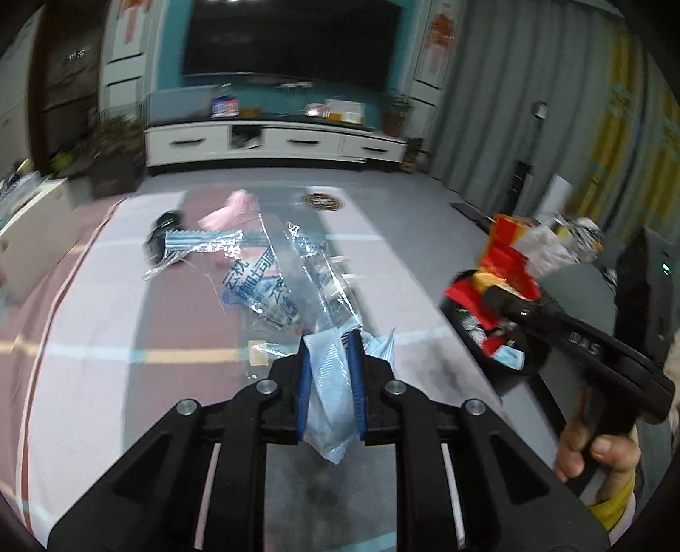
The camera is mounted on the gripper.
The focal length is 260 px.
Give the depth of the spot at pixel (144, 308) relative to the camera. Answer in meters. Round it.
About 0.26 meters from the camera.
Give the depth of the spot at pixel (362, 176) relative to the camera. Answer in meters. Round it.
About 2.00 meters from the camera.
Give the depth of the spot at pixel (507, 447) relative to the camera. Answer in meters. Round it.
About 0.05 meters from the camera.
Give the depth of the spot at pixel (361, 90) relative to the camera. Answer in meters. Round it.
About 1.83 meters from the camera.
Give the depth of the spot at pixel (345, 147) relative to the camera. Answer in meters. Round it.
About 1.88 meters from the camera.
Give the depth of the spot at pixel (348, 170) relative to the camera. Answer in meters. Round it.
About 2.07 meters from the camera.
